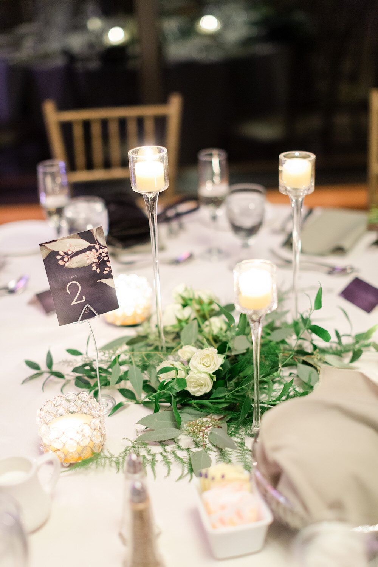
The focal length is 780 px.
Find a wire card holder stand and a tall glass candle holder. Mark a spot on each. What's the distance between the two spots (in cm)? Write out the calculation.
Wire card holder stand: pixel (101, 396), depth ≈ 150.5 cm
Tall glass candle holder: pixel (151, 188), depth ≈ 149.7 cm
Difference in the image plane ≈ 41.1 cm
Depth difference = 150.5 - 149.7 = 0.8 cm
Straight-line distance = sqrt(difference in the image plane^2 + depth difference^2) = sqrt(41.1^2 + 0.8^2) = 41.1 cm
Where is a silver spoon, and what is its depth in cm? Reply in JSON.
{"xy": [318, 266], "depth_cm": 200.3}
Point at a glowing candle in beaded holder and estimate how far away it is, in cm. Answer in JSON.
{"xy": [72, 427], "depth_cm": 133.8}
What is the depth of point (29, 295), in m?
1.932
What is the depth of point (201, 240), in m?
2.235
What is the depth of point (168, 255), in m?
2.141
